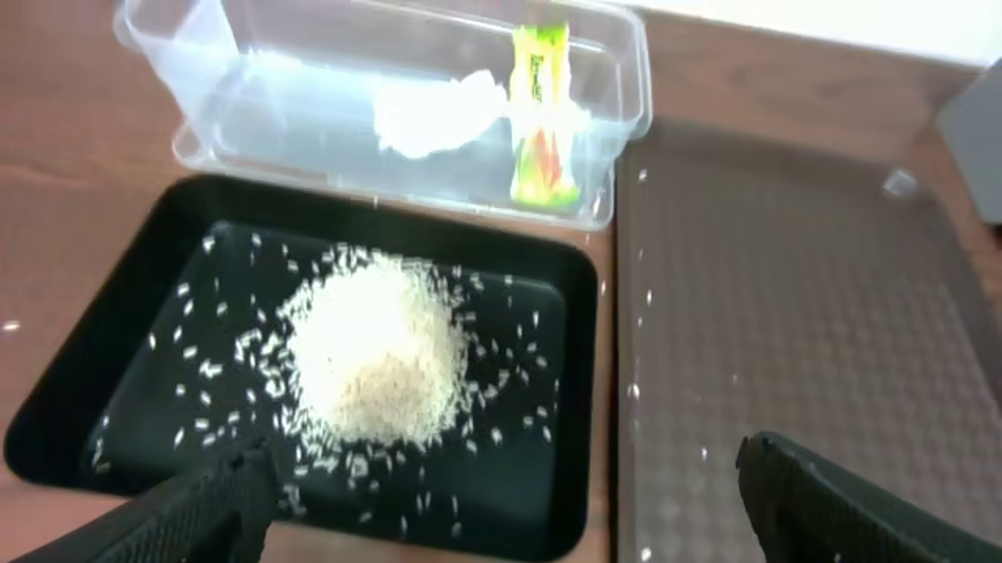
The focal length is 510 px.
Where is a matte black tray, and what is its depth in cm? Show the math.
Position in the image: (102, 415)
Opposite edges: (80, 322), (590, 404)
Size in the image = √((590 − 80)² + (404 − 322)²) = 517 px
True size ≈ 27.5 cm
Distance from the camera = focal length × true size / size in the image = 510 × 27.5 / 517 = 27.1 cm
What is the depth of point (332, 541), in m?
0.247
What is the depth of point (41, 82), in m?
0.390
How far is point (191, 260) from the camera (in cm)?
32.5
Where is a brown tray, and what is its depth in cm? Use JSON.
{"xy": [808, 333], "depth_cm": 36.8}
